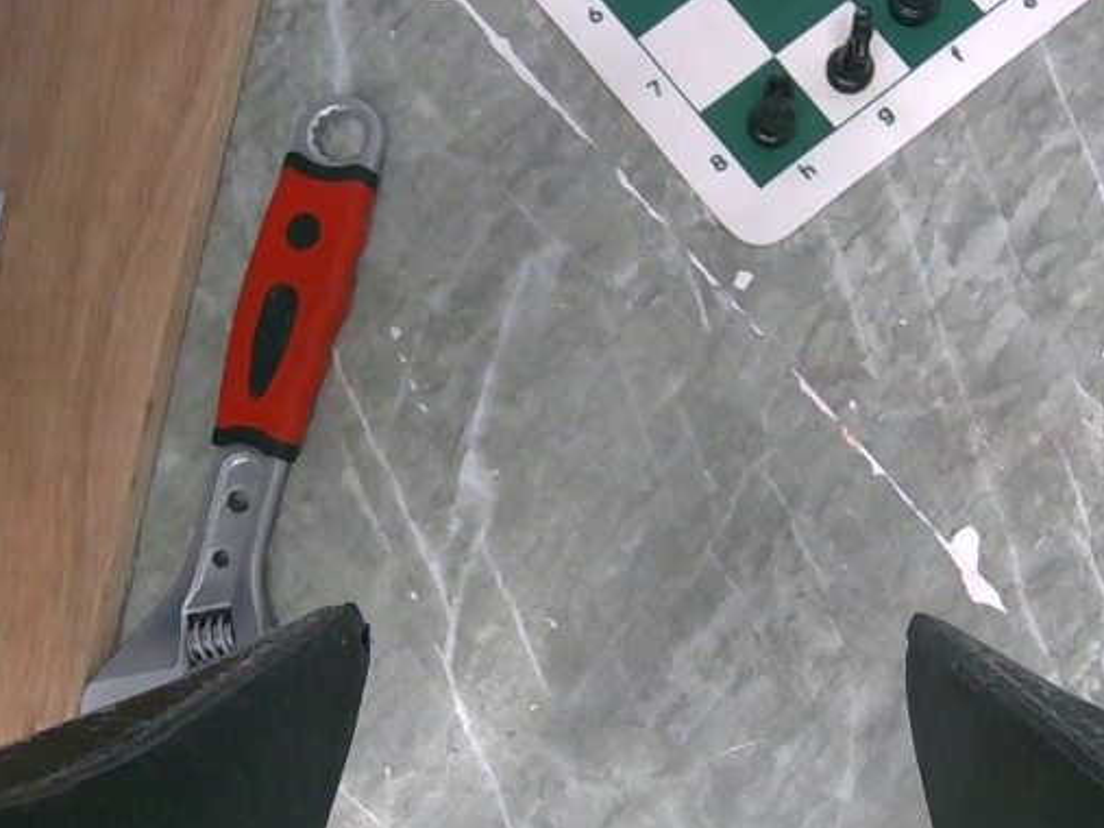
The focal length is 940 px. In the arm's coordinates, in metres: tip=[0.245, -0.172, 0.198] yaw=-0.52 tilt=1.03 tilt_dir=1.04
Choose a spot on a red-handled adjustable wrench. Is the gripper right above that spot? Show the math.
Red-handled adjustable wrench: at (284, 323)
Going straight down, the gripper lands at: (643, 651)
Gap right in the picture ≈ -0.127 m
Gap up in the picture ≈ 0.111 m
Picture right, in the arm's axes = (cos(yaw), sin(yaw)) = (cos(-0.52), sin(-0.52)) = (0.868, -0.497)
Picture up, in the arm's axes = (-sin(yaw), cos(yaw)) = (0.497, 0.868)
Move = gap right × picture right + gap up × picture up = -0.127 × (0.868, -0.497) + 0.111 × (0.497, 0.868) = (-0.055, 0.159) m
Goal = tip + move = (0.245, -0.172) + (-0.055, 0.159) = (0.190, -0.013) m
Length of the move = √((-0.055)² + 0.159²) = 0.168 m
Lined up (within 0.02 m)? 0.168 ≥ 0.02, so no
